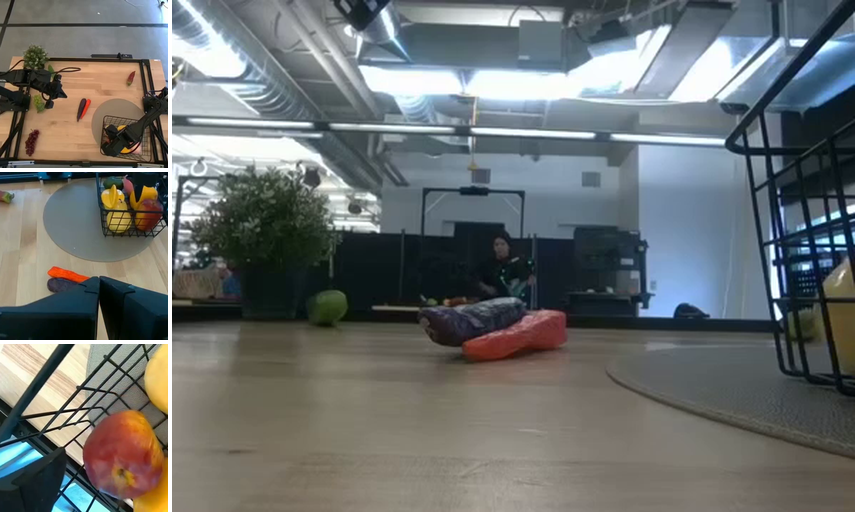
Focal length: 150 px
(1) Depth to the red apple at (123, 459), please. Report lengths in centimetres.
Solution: 10.7
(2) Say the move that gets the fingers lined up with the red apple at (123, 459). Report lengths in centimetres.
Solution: right by 0.2 / down by 0.3
